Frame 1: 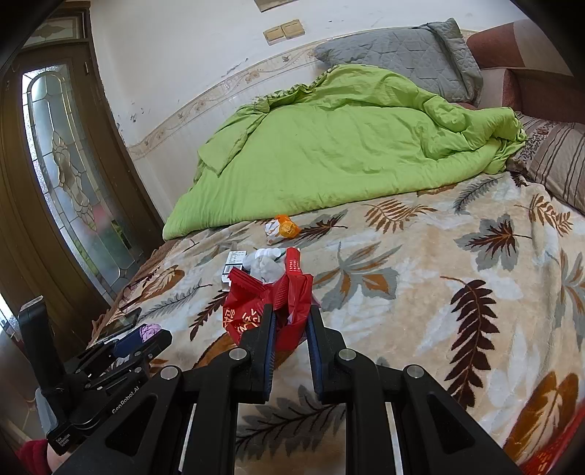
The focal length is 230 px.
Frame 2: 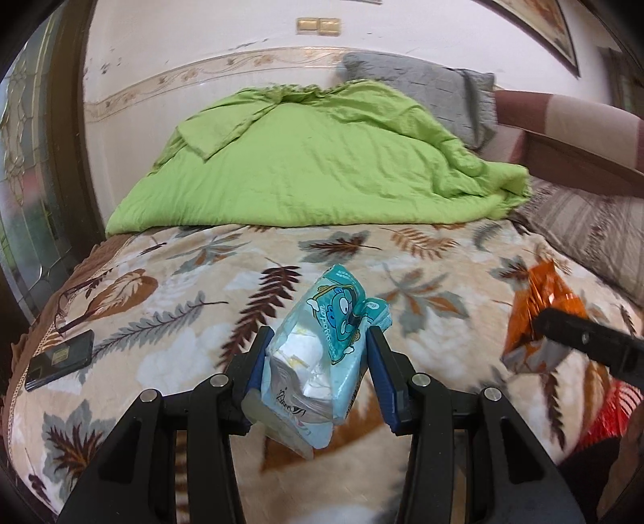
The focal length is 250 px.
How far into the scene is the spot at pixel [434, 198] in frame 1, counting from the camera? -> Roughly 40.5cm.
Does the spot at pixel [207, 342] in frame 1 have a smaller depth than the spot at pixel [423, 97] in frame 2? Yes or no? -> Yes.
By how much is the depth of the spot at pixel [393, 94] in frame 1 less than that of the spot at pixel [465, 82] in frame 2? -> 14.7cm.
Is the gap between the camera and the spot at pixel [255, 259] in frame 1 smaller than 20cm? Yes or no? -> No.
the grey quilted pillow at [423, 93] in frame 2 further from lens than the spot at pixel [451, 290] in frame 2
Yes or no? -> Yes.
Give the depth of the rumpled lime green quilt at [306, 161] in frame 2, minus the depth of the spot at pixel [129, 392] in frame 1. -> 47.8cm.
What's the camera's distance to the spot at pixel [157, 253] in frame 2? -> Roughly 43.7cm.
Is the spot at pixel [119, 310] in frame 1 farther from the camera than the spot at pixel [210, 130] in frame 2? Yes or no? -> No.
